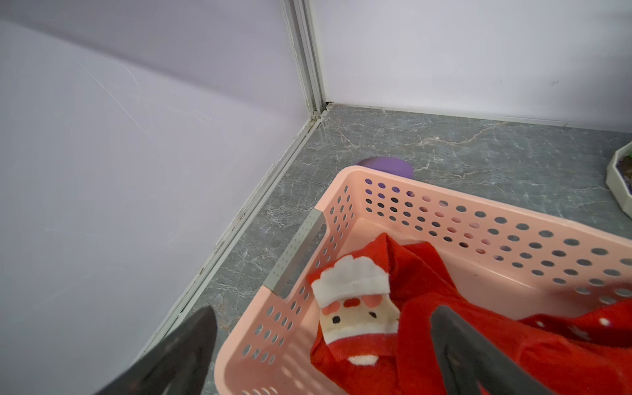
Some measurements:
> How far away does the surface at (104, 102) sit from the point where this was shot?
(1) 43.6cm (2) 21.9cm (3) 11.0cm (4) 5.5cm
2
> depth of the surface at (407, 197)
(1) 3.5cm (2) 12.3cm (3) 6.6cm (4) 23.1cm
4
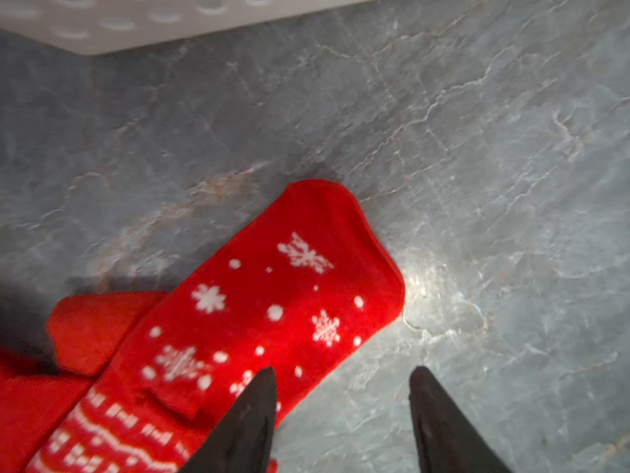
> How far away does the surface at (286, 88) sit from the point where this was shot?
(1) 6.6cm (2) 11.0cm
2
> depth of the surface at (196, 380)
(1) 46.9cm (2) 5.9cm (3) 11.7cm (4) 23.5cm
3
